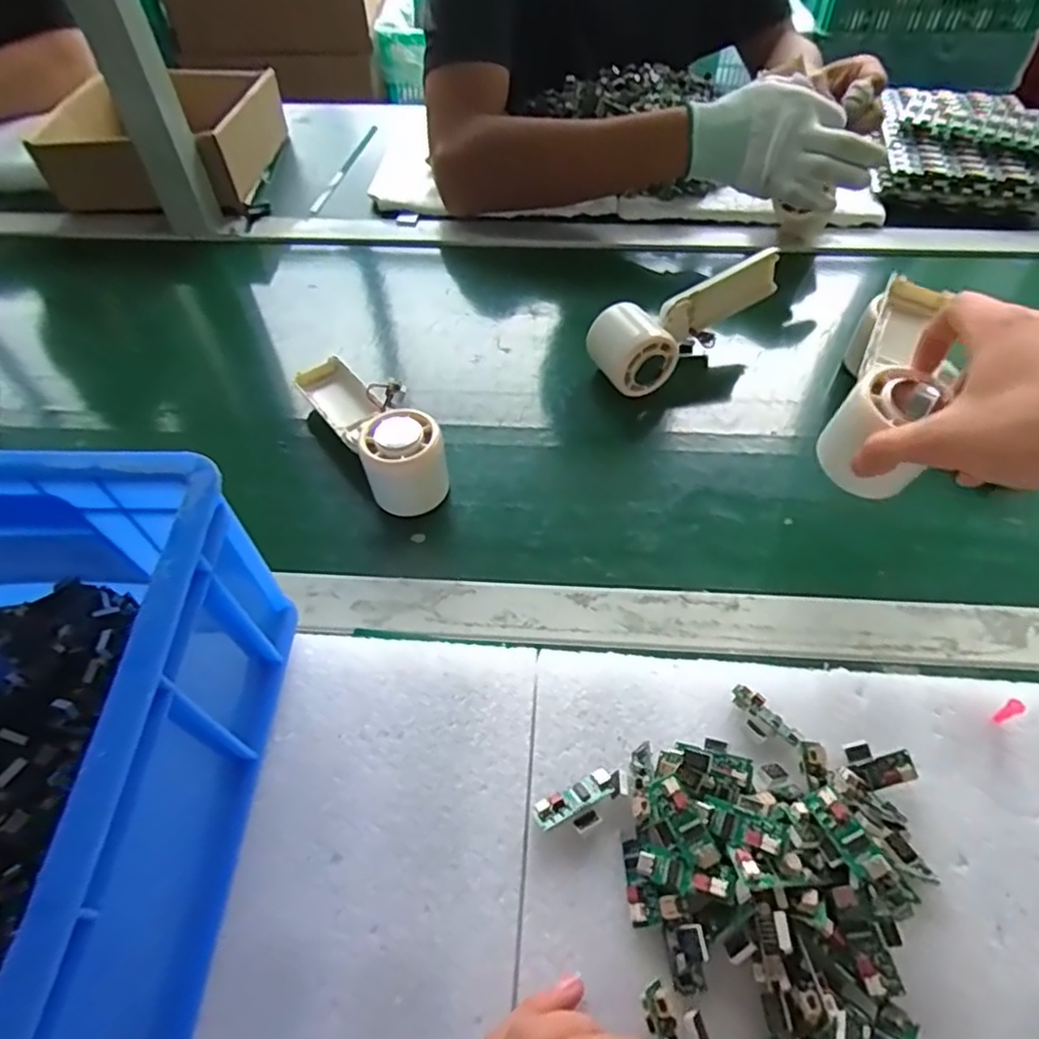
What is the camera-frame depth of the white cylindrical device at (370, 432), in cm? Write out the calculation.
Opposite edges: (333, 355), (437, 508)
Actual span across the line of sight ≈ 13.8 cm
Span in pixels = √((437 - 333)² + (508 - 355)²) = 185 px
Focal length ≈ 650 px
Distance = focal length · actual span / span in pixels = 650 · 13.8 / 185 = 48.5 cm
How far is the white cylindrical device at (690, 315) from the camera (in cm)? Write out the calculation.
Opposite edges: (611, 383), (776, 247)
Actual span across the line of sight ≈ 17.6 cm
Span in pixels = √((776 - 611)² + (383 - 247)²) = 214 px
Distance = focal length · actual span / span in pixels = 650 · 17.6 / 214 = 53.5 cm
